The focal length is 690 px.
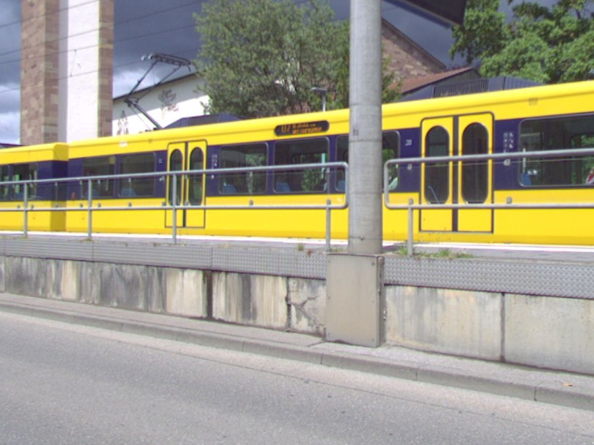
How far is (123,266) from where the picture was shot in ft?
30.0

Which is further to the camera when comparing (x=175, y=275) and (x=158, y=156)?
(x=158, y=156)

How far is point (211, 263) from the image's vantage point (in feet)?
26.4

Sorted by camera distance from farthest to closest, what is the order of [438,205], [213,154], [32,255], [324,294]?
[213,154] → [32,255] → [324,294] → [438,205]

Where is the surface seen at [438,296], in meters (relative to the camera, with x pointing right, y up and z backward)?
(1.26, -0.64, -6.13)

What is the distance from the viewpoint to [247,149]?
18.4 metres

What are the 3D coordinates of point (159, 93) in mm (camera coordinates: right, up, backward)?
(-14108, 12952, -71430)

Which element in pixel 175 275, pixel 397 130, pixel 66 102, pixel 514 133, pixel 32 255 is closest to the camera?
pixel 175 275

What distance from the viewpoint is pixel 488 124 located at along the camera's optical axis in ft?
38.3

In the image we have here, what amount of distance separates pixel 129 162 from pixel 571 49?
573 inches

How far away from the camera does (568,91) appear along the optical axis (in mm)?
10812

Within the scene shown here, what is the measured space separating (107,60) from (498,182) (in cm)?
3630

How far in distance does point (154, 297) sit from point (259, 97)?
16319 millimetres

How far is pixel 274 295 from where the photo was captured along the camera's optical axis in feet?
24.3

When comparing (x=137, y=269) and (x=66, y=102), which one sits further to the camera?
(x=66, y=102)

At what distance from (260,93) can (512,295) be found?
2018 centimetres

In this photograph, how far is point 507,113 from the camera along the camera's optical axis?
1147cm

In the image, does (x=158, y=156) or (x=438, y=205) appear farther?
(x=158, y=156)

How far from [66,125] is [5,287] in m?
33.1

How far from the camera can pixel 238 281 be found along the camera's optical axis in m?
7.77

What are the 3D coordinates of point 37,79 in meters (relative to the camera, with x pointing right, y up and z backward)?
(-15.63, 8.47, -42.23)

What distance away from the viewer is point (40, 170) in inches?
826

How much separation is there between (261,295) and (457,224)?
223 inches
